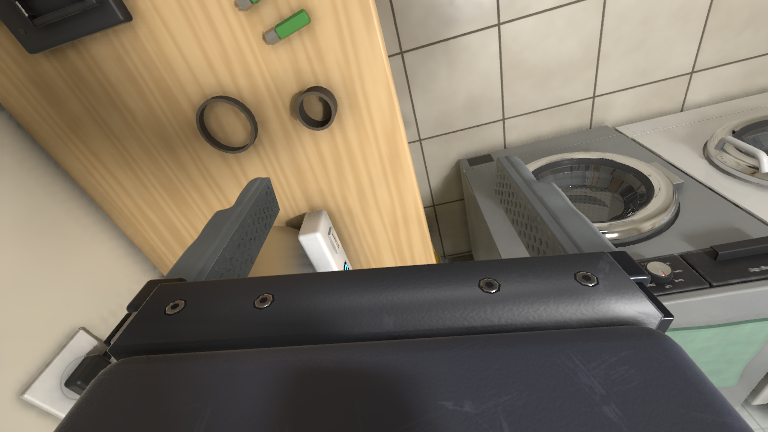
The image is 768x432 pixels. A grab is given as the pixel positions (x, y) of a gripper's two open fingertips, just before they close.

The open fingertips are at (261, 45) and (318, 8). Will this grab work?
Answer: Yes

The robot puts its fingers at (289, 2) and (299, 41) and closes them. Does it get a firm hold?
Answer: Yes

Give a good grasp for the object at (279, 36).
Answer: [[278, 8], [298, 44]]

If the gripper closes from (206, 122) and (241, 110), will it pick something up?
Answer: No

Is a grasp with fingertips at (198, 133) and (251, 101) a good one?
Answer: Yes

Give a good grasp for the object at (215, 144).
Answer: [[197, 93], [257, 151]]

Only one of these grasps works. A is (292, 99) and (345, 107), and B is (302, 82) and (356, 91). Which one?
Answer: A

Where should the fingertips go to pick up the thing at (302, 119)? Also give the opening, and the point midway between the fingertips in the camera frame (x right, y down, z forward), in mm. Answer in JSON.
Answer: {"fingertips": [[292, 90], [342, 120]], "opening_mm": 65, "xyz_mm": [-77, -129, 379]}

